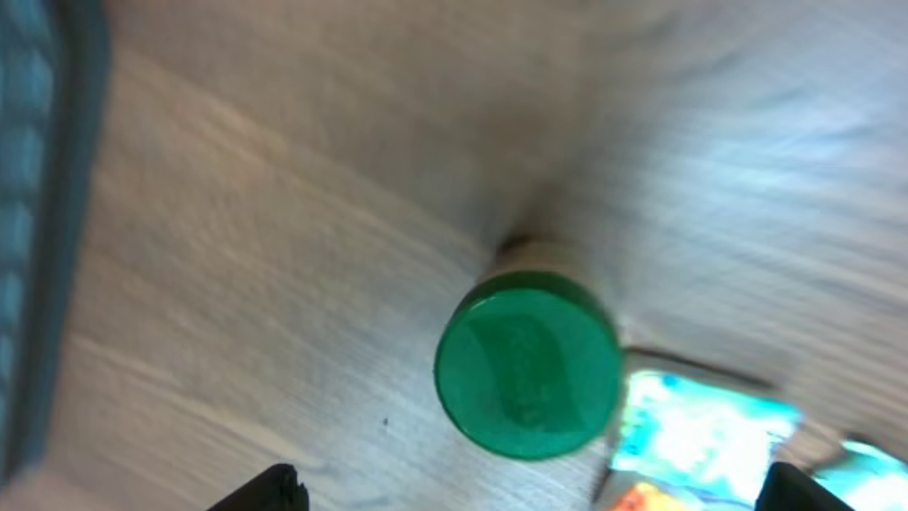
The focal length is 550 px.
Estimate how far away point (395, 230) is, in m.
0.269
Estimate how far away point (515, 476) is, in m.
0.301
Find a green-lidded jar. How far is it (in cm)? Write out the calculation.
Pixel: (527, 353)
Edge pixels: (469, 294), (603, 428)
Apparent span = sqrt((603 - 469)^2 + (428 - 294)^2) = 190 px
Physical span ≈ 6.6 cm
Distance = focal length * physical span / apparent span = 550 * 6.6 / 190 = 19.1 cm
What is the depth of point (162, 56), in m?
0.263
